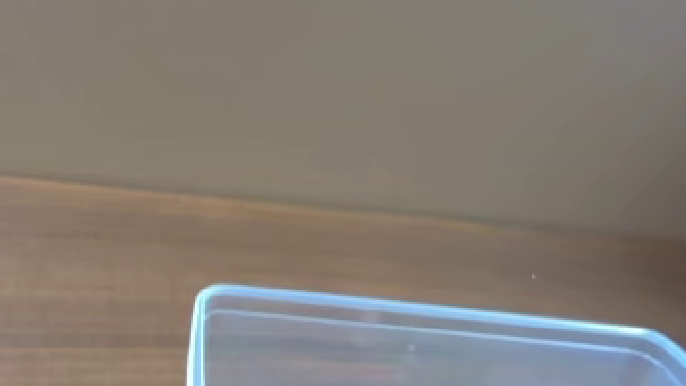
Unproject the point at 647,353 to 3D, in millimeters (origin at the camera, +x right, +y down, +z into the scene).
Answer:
(193, 104, 436)

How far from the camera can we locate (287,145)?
659 millimetres

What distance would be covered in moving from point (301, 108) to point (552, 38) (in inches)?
10.47

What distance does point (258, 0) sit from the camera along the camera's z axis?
57.7 centimetres

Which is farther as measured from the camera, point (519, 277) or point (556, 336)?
point (519, 277)

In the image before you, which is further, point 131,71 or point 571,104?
point 571,104

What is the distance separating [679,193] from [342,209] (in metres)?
0.433

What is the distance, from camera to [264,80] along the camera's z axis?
616 mm

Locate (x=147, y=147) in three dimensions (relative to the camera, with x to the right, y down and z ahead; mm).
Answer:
(-196, -46, 613)

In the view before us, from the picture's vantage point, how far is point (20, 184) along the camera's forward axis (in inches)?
22.67

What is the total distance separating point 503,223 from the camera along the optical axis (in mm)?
790

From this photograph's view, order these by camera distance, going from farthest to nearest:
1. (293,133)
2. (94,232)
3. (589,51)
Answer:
(589,51) → (293,133) → (94,232)

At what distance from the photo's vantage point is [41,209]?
0.549m

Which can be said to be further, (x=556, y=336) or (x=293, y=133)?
(x=293, y=133)

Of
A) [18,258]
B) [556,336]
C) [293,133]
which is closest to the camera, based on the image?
[556,336]

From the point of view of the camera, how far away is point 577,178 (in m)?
0.788

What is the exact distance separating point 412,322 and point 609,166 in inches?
19.29

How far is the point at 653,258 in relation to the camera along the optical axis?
2.658 feet

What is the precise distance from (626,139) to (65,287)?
63.5 cm

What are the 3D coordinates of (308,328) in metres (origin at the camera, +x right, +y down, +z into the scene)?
(-0.021, 0.081, 0.377)

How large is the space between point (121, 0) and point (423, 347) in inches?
15.20

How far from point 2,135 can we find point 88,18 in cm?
14.3

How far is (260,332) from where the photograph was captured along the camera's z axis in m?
0.370
